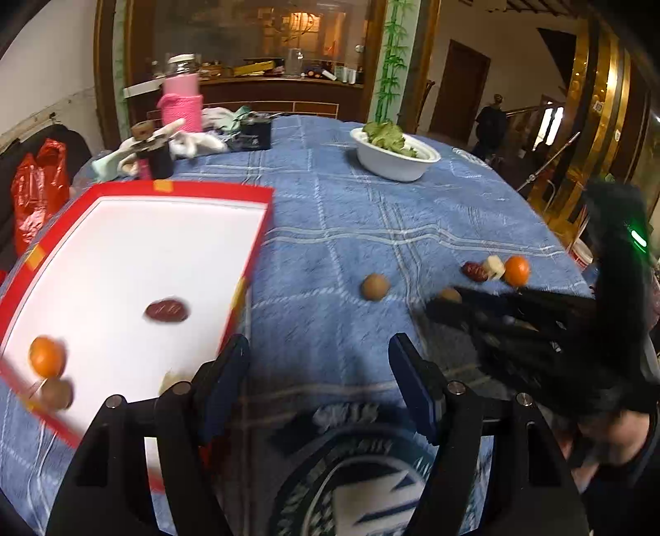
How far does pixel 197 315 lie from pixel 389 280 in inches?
6.10

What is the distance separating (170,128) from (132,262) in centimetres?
25.4

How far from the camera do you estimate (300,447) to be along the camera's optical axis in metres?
0.109

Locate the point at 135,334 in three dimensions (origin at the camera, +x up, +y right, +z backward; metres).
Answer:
(-0.046, -0.131, -0.144)

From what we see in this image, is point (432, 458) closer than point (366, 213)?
Yes

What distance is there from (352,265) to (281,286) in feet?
0.212

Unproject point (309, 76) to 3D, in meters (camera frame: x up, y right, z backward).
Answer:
(0.907, -0.039, -0.941)

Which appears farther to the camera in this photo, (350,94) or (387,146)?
(350,94)

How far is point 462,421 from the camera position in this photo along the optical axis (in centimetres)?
5.5

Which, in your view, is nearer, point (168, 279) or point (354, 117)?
point (168, 279)

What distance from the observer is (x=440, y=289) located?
0.216 m

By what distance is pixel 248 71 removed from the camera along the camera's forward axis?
87.9 cm

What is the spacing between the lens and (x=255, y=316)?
171 millimetres

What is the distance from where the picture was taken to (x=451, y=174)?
43.6cm

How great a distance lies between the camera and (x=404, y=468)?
11.0cm

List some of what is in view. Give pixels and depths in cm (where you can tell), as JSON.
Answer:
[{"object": "brown fruit", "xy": [56, 393]}, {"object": "pink bottle", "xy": [181, 103], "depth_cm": 32.5}, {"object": "red date", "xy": [166, 310], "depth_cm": 14.9}, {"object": "red tray", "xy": [214, 191], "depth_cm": 24.8}]

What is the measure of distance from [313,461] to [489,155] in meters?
3.583

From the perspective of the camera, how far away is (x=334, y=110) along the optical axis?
3.295 feet
